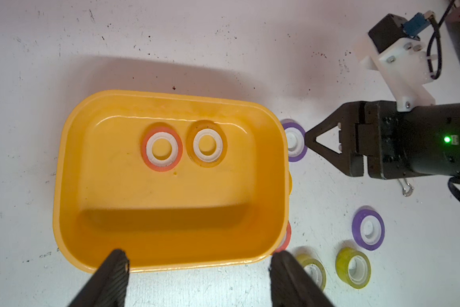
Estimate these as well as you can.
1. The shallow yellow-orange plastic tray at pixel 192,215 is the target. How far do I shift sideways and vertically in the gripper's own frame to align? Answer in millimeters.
5 mm left, then 171 mm down
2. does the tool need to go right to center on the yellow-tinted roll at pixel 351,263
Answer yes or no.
yes
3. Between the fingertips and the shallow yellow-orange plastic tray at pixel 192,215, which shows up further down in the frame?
the fingertips
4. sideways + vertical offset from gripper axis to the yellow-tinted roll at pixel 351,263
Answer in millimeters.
219 mm right, then 258 mm down
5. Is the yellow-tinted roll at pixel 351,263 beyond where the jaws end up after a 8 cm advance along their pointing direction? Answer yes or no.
yes
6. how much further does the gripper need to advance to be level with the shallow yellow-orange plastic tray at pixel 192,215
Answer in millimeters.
187 mm
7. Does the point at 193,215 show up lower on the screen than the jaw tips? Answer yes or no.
no
